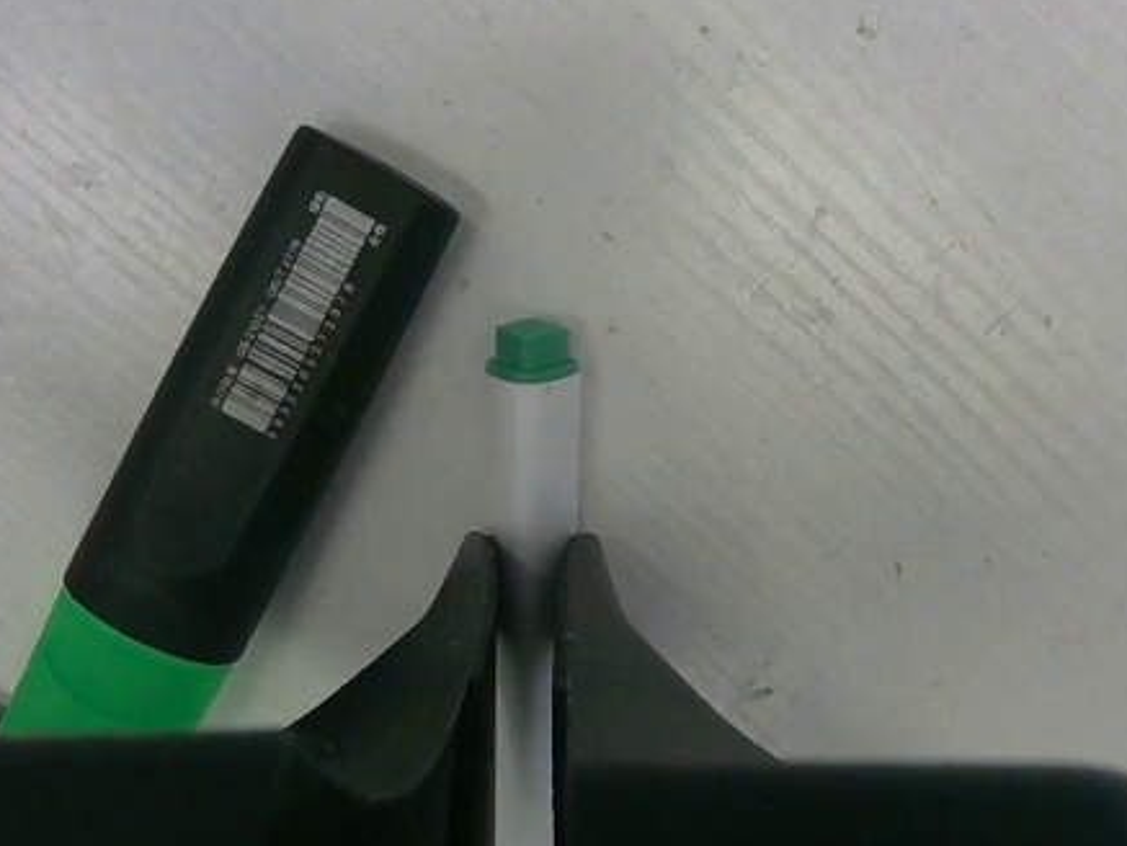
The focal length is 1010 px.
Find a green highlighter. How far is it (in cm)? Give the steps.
Location: (277, 367)
Edges: (142, 423), (313, 508)
Span in the image = sqrt((313 - 142)^2 + (508 - 423)^2) = 191 px
Real span ≈ 2.5 cm
Depth = focal length * real span / span in the image = 1010 * 2.5 / 191 = 13.2 cm
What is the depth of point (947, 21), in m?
0.13
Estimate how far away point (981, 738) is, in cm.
15.7
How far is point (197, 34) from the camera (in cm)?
13.3
